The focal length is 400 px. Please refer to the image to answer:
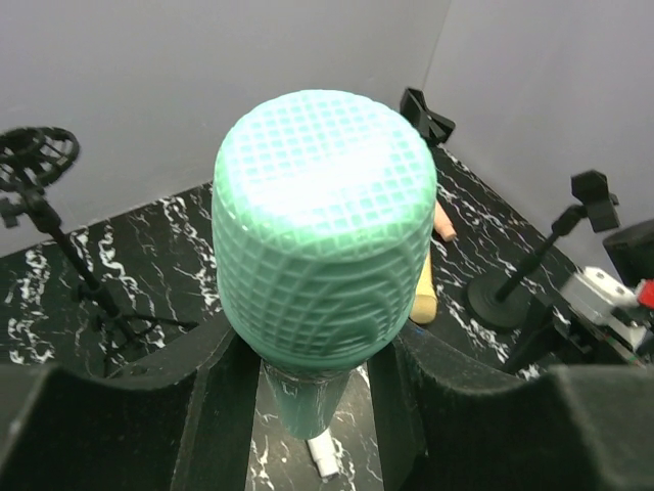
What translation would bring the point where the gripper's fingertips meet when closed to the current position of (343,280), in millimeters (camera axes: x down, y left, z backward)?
(-13, -6, 83)

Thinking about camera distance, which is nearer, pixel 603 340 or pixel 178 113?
pixel 603 340

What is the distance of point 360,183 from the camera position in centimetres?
6.6

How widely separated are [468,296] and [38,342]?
671 mm

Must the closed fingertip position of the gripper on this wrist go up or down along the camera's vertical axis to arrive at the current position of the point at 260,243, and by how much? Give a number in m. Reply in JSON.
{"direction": "up", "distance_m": 0.019}

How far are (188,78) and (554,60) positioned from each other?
60.5cm

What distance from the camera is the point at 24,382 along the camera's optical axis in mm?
33

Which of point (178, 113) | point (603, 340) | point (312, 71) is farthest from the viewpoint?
point (312, 71)

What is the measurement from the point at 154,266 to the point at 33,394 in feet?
2.246

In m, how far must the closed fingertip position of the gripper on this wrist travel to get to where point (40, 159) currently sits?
0.379

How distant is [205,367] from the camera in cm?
7.6

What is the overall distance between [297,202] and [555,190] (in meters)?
0.832

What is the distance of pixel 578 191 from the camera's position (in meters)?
0.462

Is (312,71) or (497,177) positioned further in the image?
(497,177)

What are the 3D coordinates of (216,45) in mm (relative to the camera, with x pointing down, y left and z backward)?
(-311, 158, -607)

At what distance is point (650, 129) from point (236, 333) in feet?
2.414

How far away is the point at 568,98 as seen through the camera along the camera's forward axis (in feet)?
2.196

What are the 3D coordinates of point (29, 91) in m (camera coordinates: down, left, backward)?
(-0.205, 0.379, -0.515)

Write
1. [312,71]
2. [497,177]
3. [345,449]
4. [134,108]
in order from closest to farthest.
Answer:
[345,449] < [134,108] < [312,71] < [497,177]

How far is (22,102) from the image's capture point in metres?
0.520

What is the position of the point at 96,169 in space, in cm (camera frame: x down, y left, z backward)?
(-12.9, 36.3, -64.6)

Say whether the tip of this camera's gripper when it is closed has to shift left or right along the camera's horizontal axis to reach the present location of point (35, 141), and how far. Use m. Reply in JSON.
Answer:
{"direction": "left", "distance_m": 0.283}

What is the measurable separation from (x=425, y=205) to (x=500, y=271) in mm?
727

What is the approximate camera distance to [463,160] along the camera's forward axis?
0.897 meters

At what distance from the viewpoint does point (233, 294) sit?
81 mm

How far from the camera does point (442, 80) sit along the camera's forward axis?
0.890 meters

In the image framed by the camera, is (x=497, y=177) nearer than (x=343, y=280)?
No
